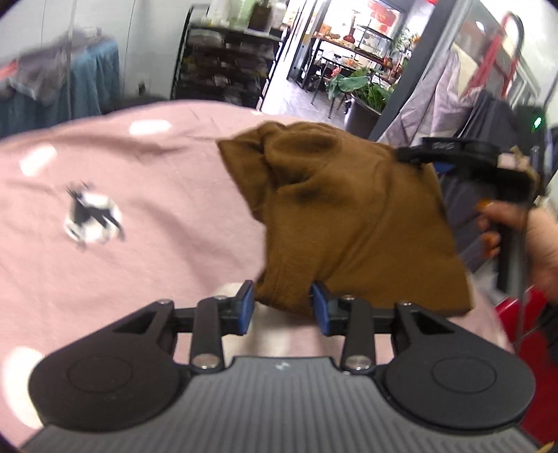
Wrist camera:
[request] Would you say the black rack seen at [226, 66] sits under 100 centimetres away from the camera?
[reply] yes
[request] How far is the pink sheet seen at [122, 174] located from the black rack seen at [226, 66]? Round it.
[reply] 72 centimetres or so.
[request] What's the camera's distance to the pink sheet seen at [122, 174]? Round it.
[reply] Maybe 25 centimetres.
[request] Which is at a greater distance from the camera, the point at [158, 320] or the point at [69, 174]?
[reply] I think the point at [69, 174].
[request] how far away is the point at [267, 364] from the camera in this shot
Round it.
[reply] I'd estimate 6 centimetres.
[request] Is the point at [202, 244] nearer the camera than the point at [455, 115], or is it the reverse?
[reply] The point at [202, 244] sits closer.
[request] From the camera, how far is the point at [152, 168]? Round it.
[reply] 25 centimetres.
